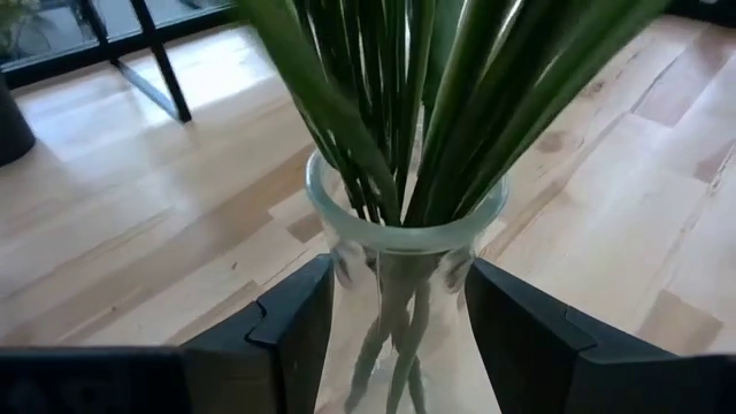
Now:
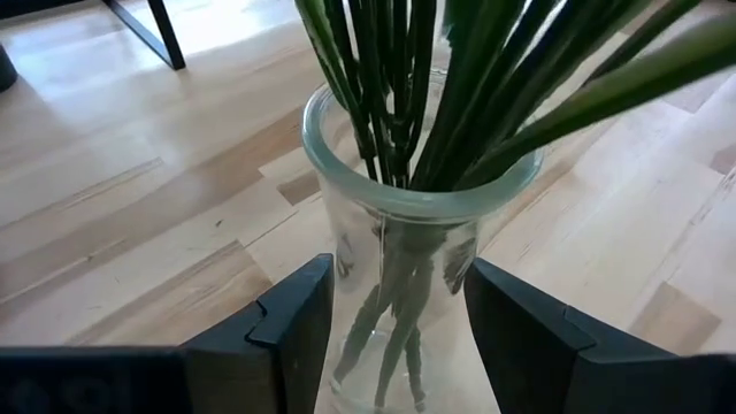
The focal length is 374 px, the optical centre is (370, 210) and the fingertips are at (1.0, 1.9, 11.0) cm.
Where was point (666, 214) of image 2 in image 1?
[658, 224]
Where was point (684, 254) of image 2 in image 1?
[679, 261]
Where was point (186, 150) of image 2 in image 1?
[199, 197]
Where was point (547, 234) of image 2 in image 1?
[547, 252]
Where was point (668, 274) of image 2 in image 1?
[666, 281]
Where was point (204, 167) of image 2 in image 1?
[216, 212]
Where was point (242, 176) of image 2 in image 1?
[253, 218]
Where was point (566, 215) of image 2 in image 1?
[563, 233]
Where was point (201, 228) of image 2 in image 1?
[218, 271]
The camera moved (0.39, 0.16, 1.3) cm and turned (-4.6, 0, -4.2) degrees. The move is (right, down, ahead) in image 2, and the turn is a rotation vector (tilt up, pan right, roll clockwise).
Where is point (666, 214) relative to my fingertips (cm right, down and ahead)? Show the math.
Match in image 1: (658, 224)
Lens distortion: small
Corrected for the turn = (658, 224) rotated by (4.6, 0, 4.2) degrees = (657, 215)
Parallax in x = 657 − 666 = -9 px, too small to triangulate
Estimated depth ≈ 24.4 cm
Right of the camera ≈ 19.6 cm
Down from the camera ≈ 0.3 cm
Offset = (right, down, depth) − fingertips = (19.6, 0.3, 24.4) − (1.0, 1.9, 11.0) = (18.6, -1.6, 13.4) cm
Between the fingers? no
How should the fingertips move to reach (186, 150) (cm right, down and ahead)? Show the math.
Match in image 1: (199, 197)
Lens distortion: small
Corrected for the turn = (199, 197) rotated by (4.6, 0, 4.2) degrees = (200, 154)
Parallax in x = 200 − 186 = 14 px
Pixels from centre = 200 − 370 = -170 px
Depth = (focal length × move right − pixels from centre × move ahead) / parallax = (374 × 0.39 − (-170) × 1.3) / 14 = (145.86 − (-221)) / 14 = 366.86 / 14 = 26.2 cm
Right of the camera = (x − centre x) × depth / focal length = (186 − 370) × 26.2 / 374 = -12.9 cm
Down from the camera = (y − centre y) × depth / focal length = (150 − 210) × 26.2 / 374 = -4.2 cm
Offset = (right, down, depth) − fingertips = (-12.9, -4.2, 26.2) − (1.0, 1.9, 11.0) = (-13.9, -6.1, 15.2) cm
Between the fingers? no
